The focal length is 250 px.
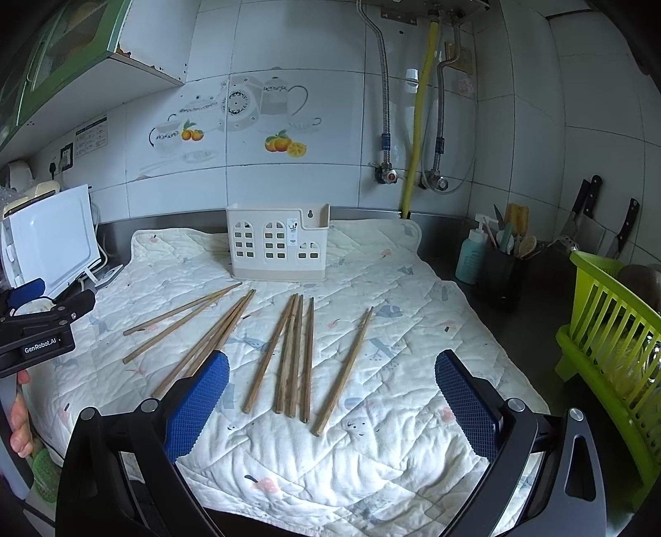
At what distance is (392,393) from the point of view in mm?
257

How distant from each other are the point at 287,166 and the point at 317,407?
0.528 m

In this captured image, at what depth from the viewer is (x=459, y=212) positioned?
0.644m

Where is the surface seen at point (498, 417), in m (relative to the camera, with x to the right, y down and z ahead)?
(0.050, 0.041, 0.055)

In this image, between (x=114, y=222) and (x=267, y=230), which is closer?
(x=267, y=230)

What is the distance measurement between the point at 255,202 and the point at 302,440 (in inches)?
21.58

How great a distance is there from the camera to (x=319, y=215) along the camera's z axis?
498 mm

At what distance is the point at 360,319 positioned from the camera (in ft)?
1.267

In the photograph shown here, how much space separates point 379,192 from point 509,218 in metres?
0.332

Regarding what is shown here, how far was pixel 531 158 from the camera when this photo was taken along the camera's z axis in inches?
16.43

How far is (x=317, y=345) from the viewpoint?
1.087 ft

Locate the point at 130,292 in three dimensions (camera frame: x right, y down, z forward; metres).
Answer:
(-0.417, 0.023, 0.414)

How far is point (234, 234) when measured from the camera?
0.456 m

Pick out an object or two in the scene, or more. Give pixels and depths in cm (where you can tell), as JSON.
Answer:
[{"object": "teal bottle", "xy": [468, 258], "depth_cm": 51.6}, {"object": "holder", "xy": [277, 243], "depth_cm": 46.0}, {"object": "tiled wall", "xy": [289, 173], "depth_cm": 57.3}, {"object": "green dish rack", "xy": [610, 343]}]

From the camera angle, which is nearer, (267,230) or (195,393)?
(195,393)

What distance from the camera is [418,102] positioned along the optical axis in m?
0.448

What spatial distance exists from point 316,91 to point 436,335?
579 millimetres
